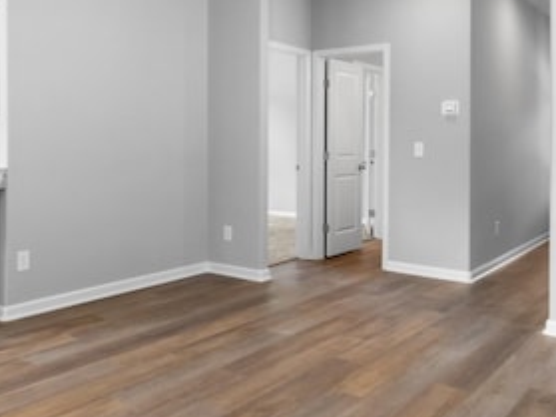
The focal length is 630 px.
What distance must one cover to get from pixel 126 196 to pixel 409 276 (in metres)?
2.54

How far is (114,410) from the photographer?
277cm

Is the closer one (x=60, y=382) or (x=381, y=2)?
(x=60, y=382)

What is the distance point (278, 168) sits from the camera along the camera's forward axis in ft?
32.7

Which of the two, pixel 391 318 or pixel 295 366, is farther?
pixel 391 318

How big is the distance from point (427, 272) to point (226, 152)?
6.73 ft

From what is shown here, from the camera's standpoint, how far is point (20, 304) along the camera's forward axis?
415 centimetres

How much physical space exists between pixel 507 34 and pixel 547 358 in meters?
3.70

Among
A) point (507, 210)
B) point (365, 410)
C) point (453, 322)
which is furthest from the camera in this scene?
point (507, 210)

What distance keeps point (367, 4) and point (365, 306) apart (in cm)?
287

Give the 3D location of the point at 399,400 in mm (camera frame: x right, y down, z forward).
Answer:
(544, 861, 2942)

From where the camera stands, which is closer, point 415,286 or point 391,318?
point 391,318

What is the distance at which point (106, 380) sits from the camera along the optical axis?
10.2 feet

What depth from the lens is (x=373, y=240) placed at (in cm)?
765

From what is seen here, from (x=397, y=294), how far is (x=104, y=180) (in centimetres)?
241

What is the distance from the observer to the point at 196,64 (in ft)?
17.9

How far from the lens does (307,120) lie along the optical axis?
6300 mm

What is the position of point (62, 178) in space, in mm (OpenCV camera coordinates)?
(-1525, -216, 4357)

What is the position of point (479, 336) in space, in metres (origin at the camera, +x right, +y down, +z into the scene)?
(1.21, 0.76, 3.92)

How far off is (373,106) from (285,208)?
263cm

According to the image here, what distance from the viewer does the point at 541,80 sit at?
738 cm

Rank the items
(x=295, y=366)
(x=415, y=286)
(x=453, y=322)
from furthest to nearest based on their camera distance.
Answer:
1. (x=415, y=286)
2. (x=453, y=322)
3. (x=295, y=366)

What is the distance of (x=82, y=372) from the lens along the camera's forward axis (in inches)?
126
